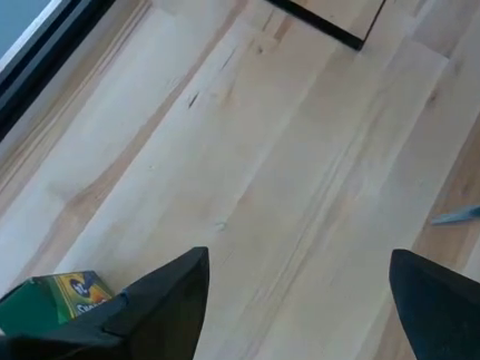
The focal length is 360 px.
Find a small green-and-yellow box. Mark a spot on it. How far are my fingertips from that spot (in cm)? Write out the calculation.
Where the fingertips would meet: pixel (307, 267), depth: about 11.0 cm
Small green-and-yellow box: pixel (55, 301), depth: about 19.7 cm
Ahead = object depth - fingertip depth = 19.7 - 11.0 = 8.7 cm
Right of the fingertips: about -13.1 cm
Down from the fingertips: about 3.5 cm
Total distance = sqrt(ahead^2 + right^2 + down^2) = sqrt(8.7^2 + (-13.1)^2 + 3.5^2) = 16.1 cm
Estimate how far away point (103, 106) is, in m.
0.29
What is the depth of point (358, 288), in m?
0.28
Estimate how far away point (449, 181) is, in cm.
30.0
